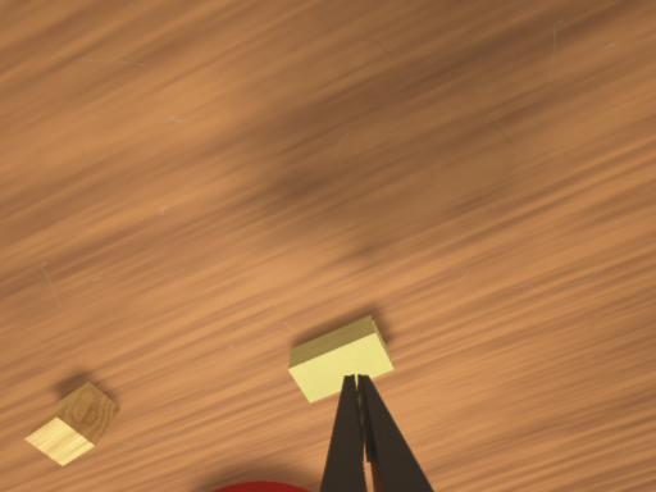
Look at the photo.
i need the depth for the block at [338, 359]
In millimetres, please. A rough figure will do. 157
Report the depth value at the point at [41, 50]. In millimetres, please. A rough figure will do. 123
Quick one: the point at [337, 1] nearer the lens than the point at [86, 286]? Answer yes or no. yes
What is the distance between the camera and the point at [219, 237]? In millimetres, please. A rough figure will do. 150
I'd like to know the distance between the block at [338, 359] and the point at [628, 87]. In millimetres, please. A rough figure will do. 168
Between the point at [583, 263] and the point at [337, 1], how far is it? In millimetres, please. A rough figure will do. 160
